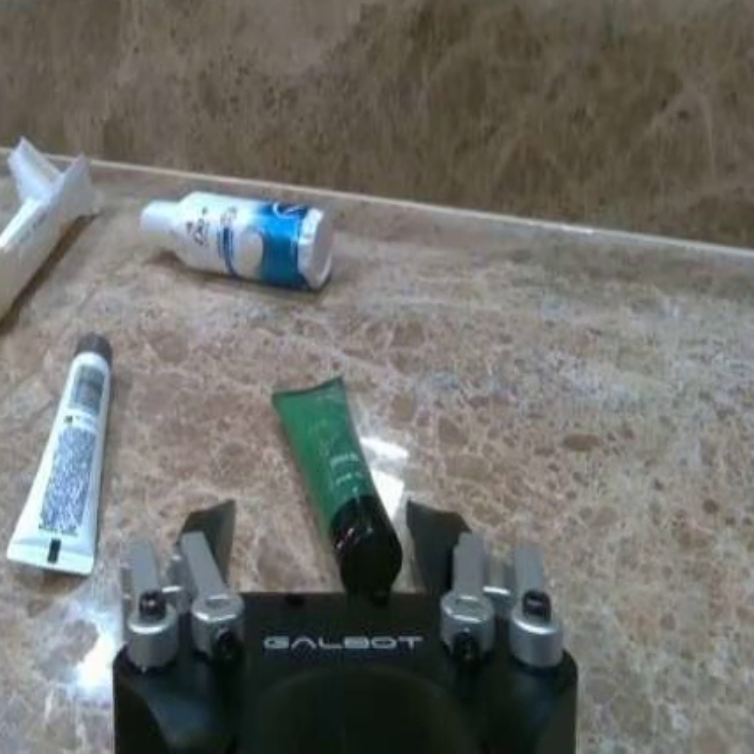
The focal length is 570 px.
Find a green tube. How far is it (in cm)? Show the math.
Pixel: (335, 469)
Opposite edges: (312, 501), (372, 480)
Size in the image = √((372 - 312)² + (501 - 480)²) = 64 px
True size ≈ 2.6 cm
Depth = focal length × true size / size in the image = 570 × 2.6 / 64 = 23.2 cm
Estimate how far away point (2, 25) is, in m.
0.576
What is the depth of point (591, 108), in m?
0.351
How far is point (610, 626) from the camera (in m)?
0.197
